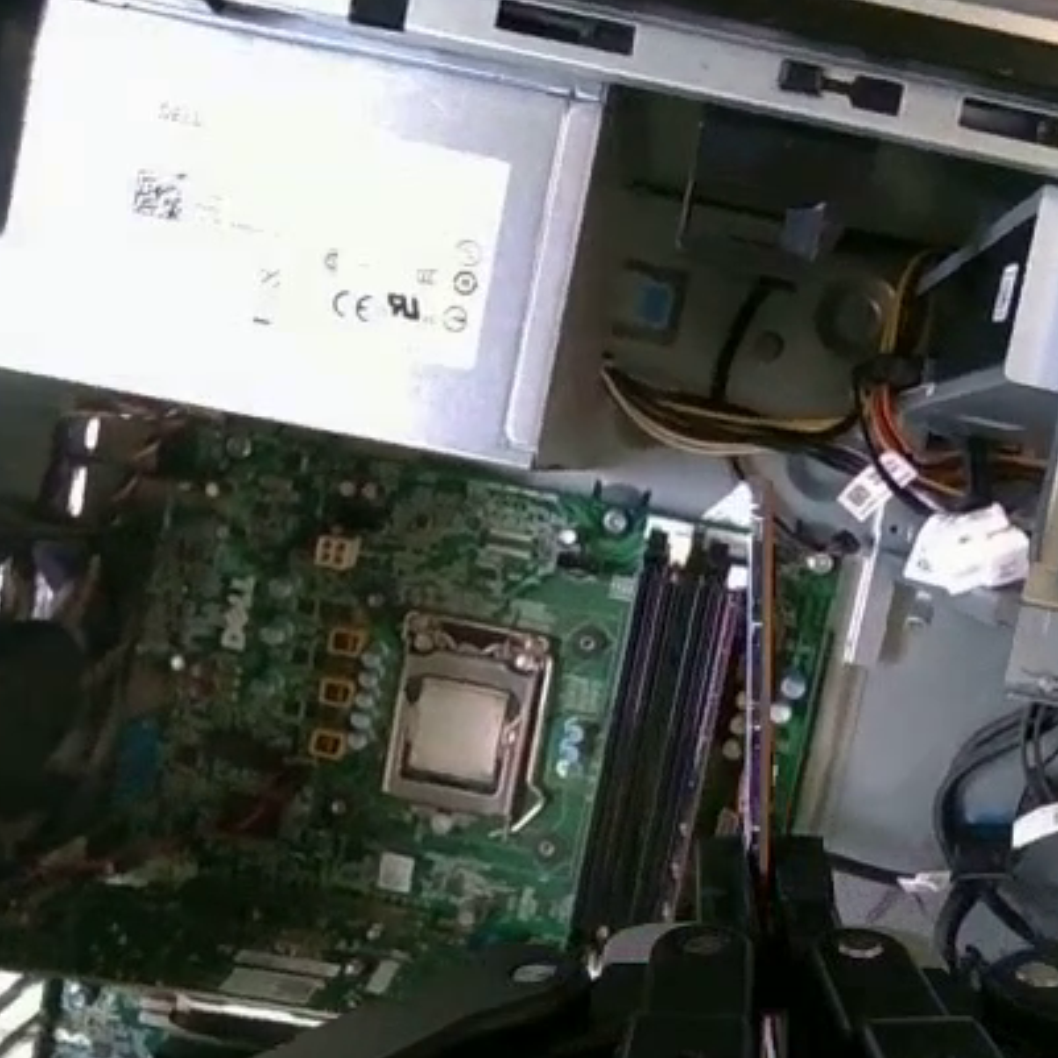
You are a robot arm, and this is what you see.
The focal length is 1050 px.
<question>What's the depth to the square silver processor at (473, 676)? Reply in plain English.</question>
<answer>The depth is 36.2 centimeters.</answer>
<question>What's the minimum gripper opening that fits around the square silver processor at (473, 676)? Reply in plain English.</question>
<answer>I'd say 4.9 centimeters.</answer>
